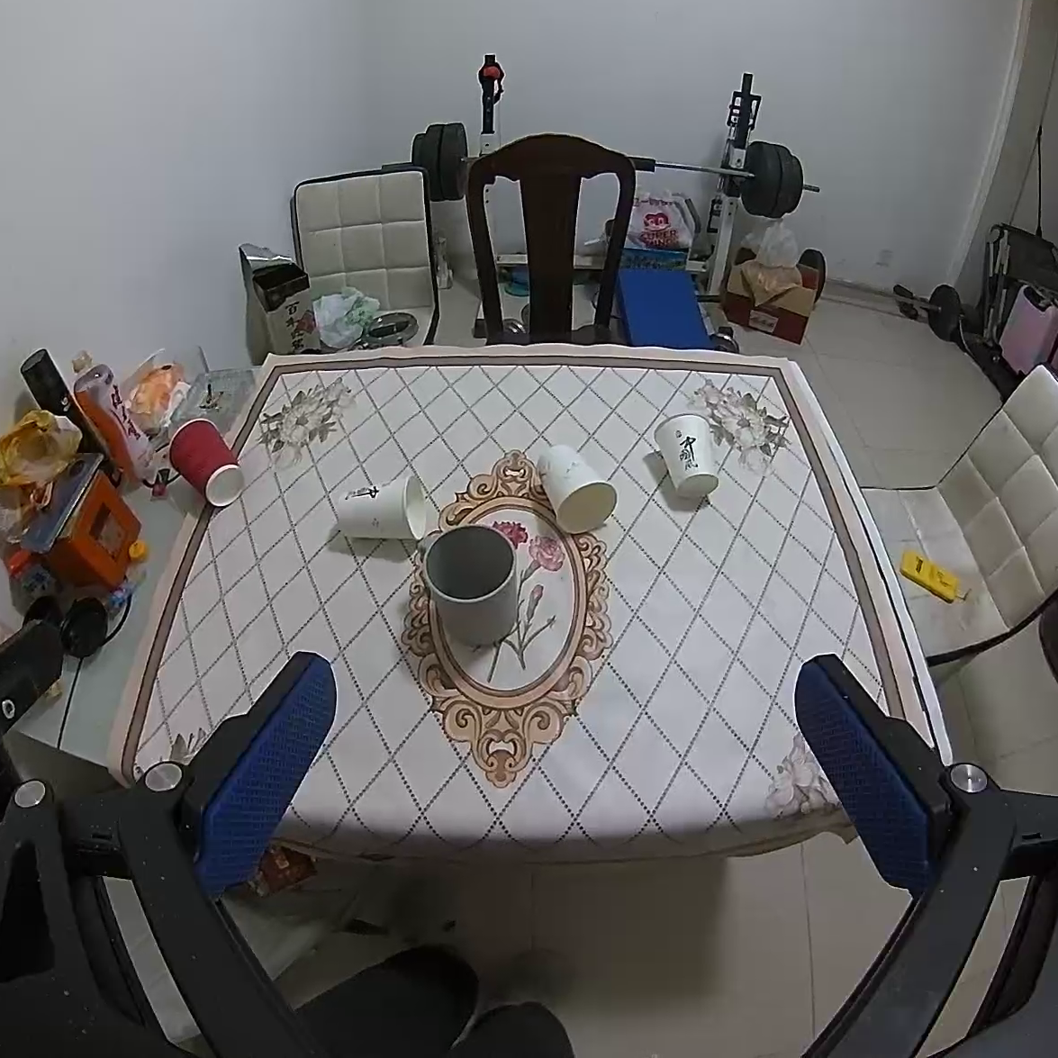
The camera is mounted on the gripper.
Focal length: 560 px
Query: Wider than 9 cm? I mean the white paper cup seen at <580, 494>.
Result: no
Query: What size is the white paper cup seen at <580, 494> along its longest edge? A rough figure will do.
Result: It's about 10 cm long.
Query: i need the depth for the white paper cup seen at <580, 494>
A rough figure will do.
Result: Roughly 59 cm from the viewpoint.
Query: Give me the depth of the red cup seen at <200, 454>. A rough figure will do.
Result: Maybe 61 cm.
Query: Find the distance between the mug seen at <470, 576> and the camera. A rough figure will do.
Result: 52 cm or so.
